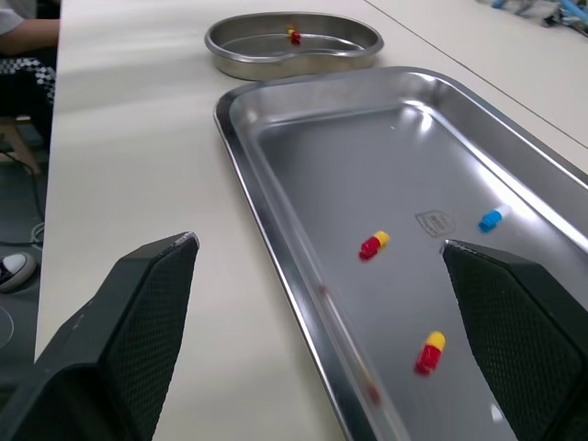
- the spot at pixel (536, 364) depth value: 6.5 cm
- which nearer the spot at pixel (391, 131) or the spot at pixel (160, 341): the spot at pixel (160, 341)
- distance from camera to the spot at pixel (319, 428): 14.5 cm
- true distance the spot at pixel (309, 404) to the spot at pixel (391, 131): 21.8 cm
- the spot at pixel (296, 297) distance to camera: 15.7 cm
